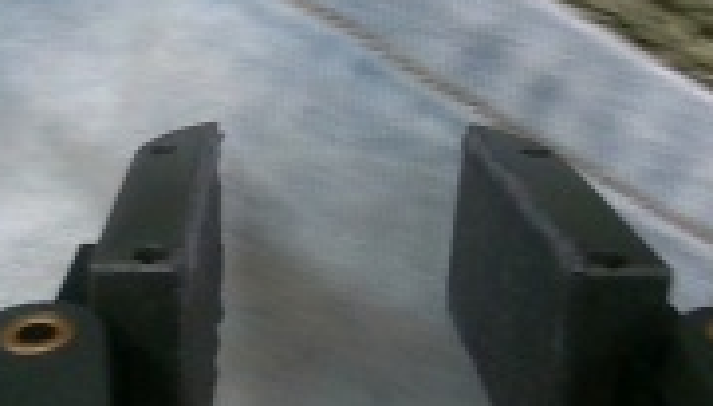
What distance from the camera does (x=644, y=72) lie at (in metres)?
0.120

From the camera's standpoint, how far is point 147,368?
7.4cm

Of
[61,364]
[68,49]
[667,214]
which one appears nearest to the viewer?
[61,364]

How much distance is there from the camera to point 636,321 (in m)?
0.077

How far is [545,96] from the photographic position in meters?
0.127

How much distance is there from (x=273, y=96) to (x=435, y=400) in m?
0.055

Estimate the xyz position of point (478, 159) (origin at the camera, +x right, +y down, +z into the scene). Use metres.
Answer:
(0.013, -0.005, 0.099)

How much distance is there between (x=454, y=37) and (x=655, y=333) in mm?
66

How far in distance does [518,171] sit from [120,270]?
0.146 feet

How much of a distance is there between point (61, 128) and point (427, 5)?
0.238 feet

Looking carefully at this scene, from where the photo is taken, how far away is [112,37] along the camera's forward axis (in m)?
0.160

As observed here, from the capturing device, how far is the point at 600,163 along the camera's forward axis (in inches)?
4.93

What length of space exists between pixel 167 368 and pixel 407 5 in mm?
80

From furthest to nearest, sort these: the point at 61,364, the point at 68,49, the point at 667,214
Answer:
the point at 68,49, the point at 667,214, the point at 61,364

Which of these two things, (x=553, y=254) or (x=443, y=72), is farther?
(x=443, y=72)

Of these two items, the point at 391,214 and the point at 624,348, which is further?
the point at 391,214

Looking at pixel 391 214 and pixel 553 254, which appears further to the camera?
pixel 391 214

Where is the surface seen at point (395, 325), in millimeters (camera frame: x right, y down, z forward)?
(5, 18, 129)

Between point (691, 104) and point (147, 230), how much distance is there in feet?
0.252

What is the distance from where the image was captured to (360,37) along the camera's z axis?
140mm

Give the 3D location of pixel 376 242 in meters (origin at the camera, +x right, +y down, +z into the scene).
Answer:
(0.003, 0.006, 0.133)

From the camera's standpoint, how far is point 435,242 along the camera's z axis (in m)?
0.131

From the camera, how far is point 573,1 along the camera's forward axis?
0.161m
